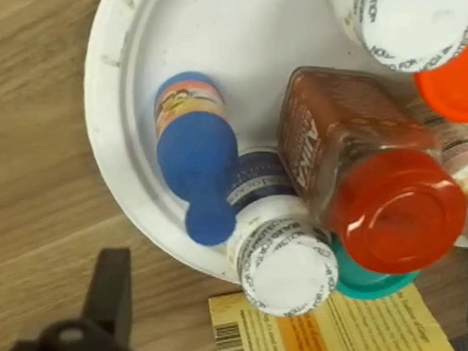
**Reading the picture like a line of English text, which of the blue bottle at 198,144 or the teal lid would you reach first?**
the blue bottle

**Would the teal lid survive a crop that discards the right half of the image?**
no

